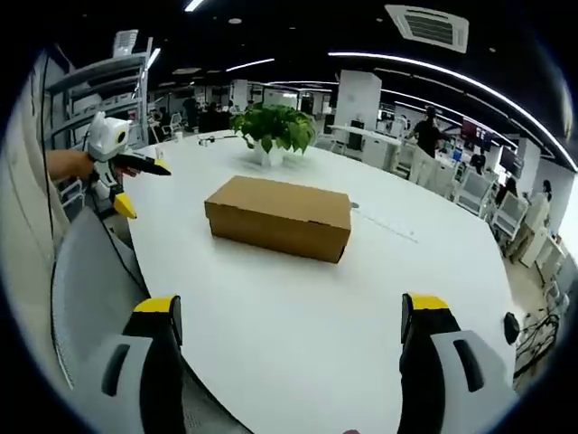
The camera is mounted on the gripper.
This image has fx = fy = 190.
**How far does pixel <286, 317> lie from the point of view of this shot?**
268 mm

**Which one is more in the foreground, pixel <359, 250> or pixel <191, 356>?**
Pixel <191, 356>

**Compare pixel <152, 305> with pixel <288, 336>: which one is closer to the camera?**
Pixel <152, 305>

